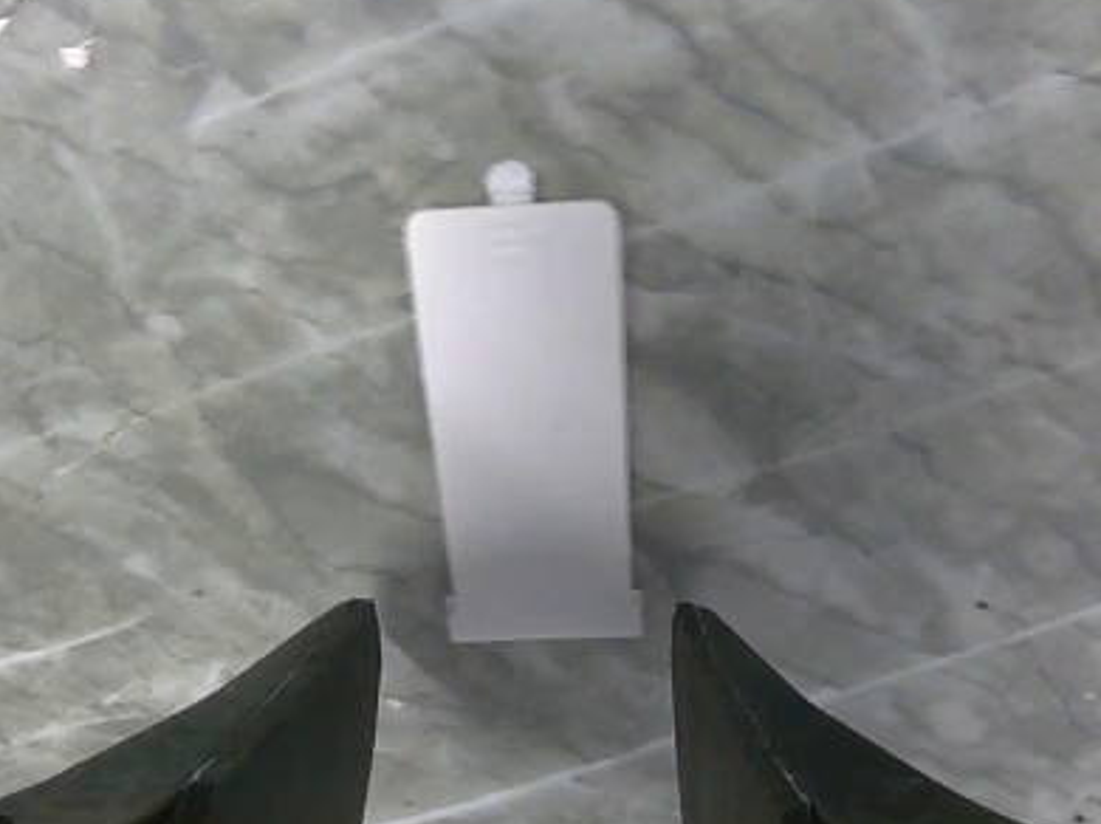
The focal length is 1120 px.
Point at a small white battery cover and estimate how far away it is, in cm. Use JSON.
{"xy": [515, 275], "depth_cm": 13.0}
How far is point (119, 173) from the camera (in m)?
0.12
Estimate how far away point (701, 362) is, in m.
0.14
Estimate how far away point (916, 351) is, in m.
0.13
